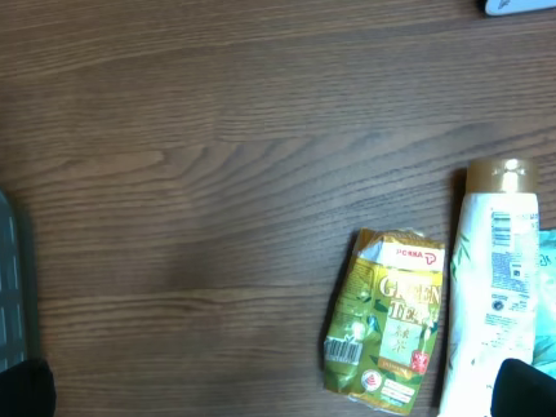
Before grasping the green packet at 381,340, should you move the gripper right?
Yes
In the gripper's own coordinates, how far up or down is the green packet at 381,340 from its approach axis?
Down: 13.5 centimetres
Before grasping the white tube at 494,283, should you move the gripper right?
Yes
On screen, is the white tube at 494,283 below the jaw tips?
No
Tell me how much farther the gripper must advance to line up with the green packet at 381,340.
17.4 centimetres
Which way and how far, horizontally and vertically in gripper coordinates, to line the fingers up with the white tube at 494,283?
Right: 16.8 centimetres, then down: 9.5 centimetres
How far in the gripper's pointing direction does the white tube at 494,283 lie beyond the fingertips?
18.9 centimetres
